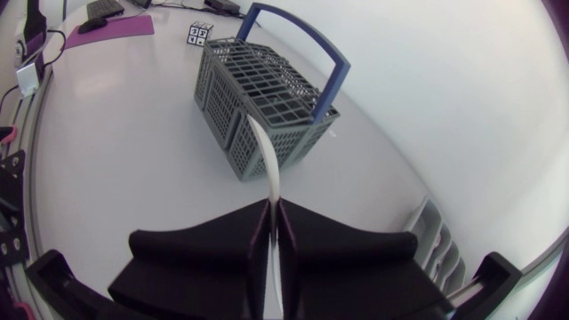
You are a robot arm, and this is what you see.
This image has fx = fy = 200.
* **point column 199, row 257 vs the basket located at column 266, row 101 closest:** Point column 199, row 257.
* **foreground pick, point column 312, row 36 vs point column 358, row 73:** Point column 312, row 36.
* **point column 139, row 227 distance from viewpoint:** 19.3 centimeters.
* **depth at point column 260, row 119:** 22.4 centimeters.
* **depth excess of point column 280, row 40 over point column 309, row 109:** 58.8 centimeters.
